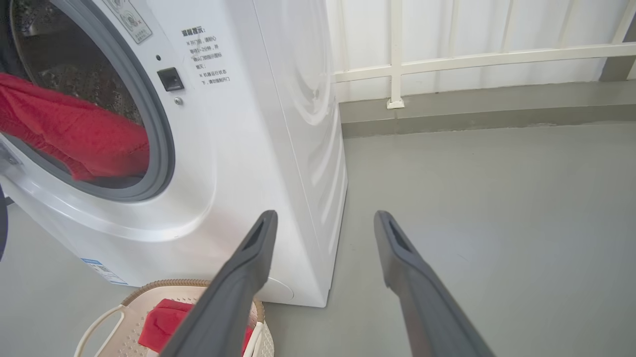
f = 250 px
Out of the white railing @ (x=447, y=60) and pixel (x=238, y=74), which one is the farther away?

The white railing @ (x=447, y=60)

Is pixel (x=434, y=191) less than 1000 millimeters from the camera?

Yes

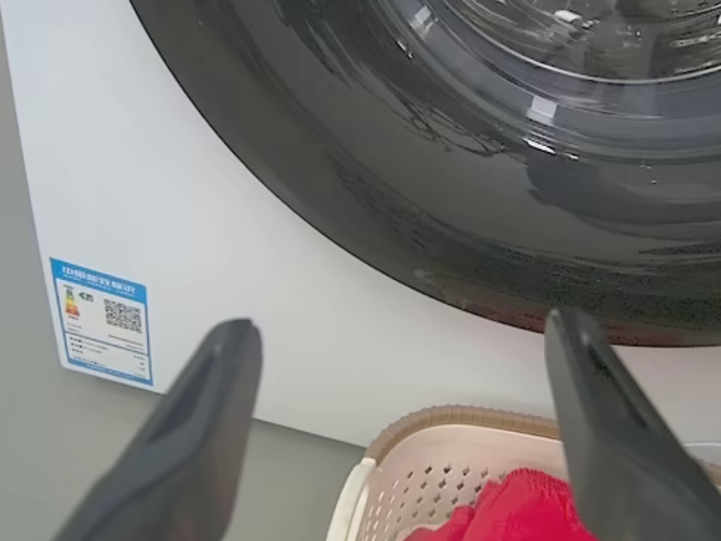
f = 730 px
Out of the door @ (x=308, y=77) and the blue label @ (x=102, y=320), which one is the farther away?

The blue label

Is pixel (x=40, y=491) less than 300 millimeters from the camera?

No

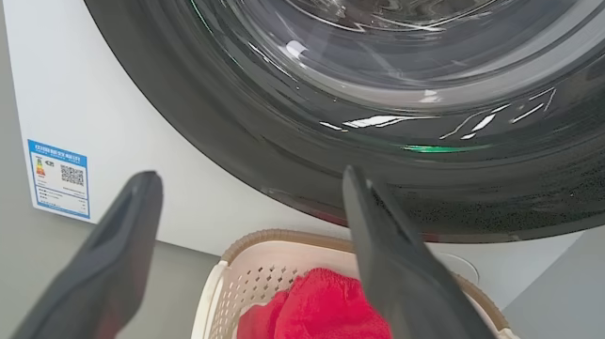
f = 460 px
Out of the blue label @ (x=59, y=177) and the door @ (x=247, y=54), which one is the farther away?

The blue label

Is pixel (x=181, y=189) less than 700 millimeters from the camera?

Yes

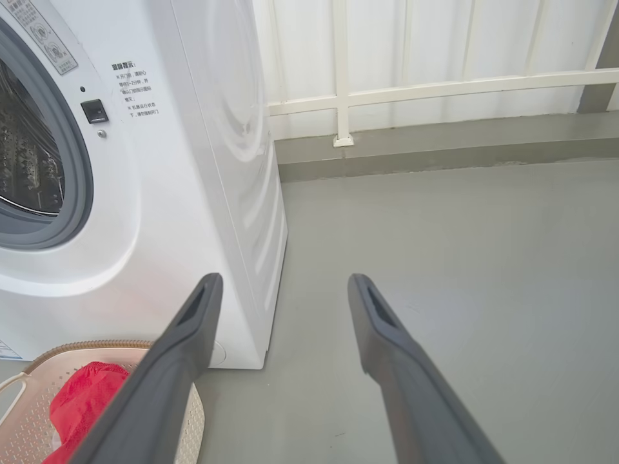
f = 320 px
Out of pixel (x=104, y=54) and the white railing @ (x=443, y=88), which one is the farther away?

The white railing @ (x=443, y=88)

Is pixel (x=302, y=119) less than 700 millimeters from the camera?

No

